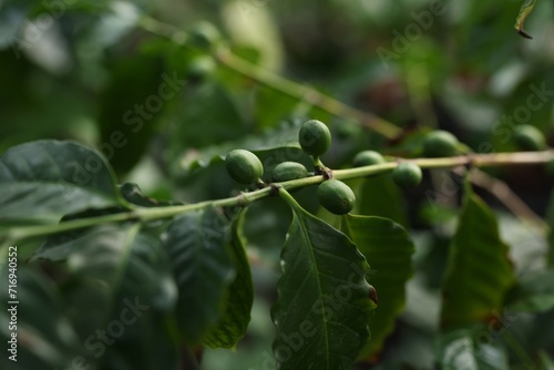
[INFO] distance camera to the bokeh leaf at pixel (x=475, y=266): 44.4 cm
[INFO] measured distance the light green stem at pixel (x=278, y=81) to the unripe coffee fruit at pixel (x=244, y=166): 19.4 cm
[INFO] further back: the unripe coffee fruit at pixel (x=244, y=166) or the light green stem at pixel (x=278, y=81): the light green stem
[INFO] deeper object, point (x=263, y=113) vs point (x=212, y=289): point (x=263, y=113)
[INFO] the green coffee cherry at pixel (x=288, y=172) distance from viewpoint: 36.8 cm
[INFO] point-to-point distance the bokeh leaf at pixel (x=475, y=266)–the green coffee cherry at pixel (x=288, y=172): 11.8 cm
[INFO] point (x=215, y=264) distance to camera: 35.5 cm
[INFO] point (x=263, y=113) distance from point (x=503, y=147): 12.7 cm
